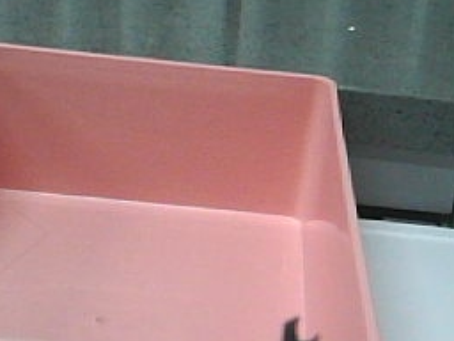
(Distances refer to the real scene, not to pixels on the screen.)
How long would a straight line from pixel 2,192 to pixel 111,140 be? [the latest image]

0.081 m

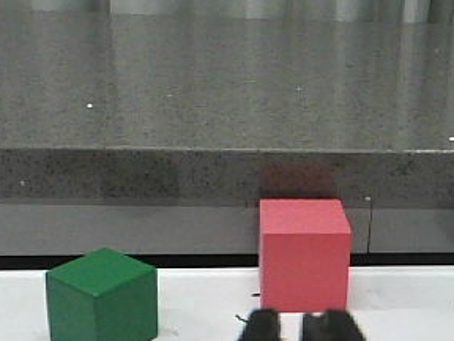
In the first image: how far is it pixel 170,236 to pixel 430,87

0.203 m

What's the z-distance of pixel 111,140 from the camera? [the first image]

0.573 m

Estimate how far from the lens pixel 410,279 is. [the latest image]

0.571 m

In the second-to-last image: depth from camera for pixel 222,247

0.544 m

